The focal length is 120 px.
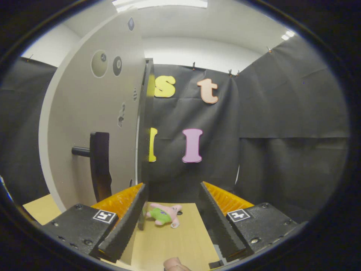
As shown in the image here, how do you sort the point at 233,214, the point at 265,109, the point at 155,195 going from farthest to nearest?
the point at 155,195, the point at 265,109, the point at 233,214

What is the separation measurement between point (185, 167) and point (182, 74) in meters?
0.96

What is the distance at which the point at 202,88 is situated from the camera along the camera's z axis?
3.262 ft

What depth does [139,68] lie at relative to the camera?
37.6 cm

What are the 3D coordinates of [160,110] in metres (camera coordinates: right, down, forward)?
(-0.163, -0.245, 0.990)

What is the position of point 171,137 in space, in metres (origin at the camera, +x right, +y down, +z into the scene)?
(-0.071, 0.023, 0.981)

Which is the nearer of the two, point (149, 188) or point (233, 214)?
point (233, 214)

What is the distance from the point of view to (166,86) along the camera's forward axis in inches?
38.97

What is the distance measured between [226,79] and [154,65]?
72.1 centimetres

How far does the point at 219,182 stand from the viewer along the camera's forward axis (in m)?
0.96

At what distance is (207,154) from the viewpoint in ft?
3.22

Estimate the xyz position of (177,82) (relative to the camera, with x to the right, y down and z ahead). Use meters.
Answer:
(-0.022, -0.546, 0.996)

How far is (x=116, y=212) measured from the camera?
2.83 inches

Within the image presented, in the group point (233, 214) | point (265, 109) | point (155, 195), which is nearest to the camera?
point (233, 214)

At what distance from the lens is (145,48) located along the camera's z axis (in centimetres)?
103.2

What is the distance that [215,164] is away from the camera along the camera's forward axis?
3.207 ft

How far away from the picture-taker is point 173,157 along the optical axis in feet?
3.19

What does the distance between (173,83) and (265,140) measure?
36.40 inches

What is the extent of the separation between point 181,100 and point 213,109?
292 millimetres

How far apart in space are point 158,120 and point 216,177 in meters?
0.76

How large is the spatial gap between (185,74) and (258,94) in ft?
2.24

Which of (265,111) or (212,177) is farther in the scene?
(212,177)

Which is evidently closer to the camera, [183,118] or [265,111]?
[265,111]
